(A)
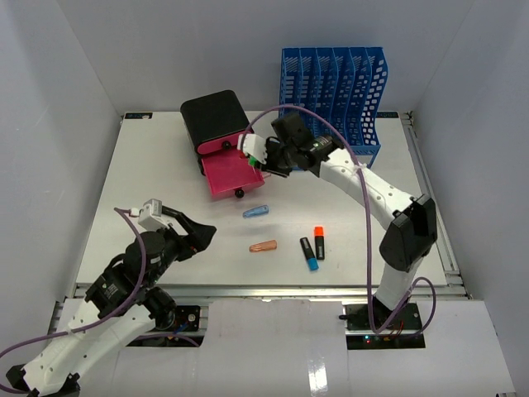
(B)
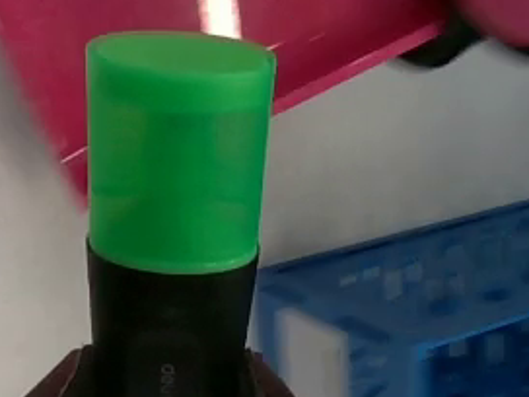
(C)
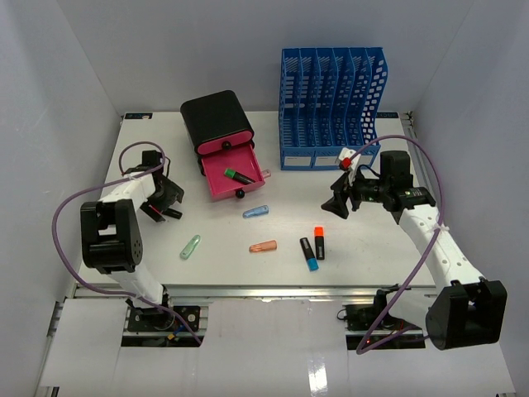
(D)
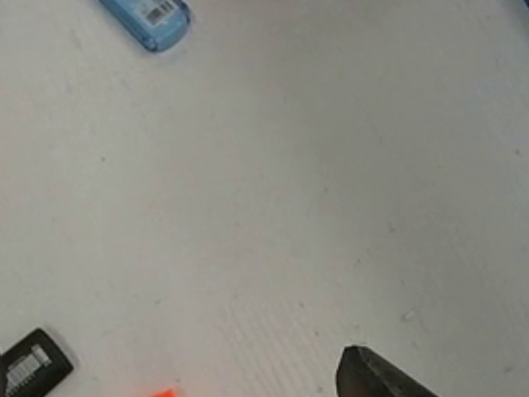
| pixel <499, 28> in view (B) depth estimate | 26cm |
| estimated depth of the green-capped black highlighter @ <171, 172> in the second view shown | 11cm |
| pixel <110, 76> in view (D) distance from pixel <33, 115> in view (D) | 4cm |
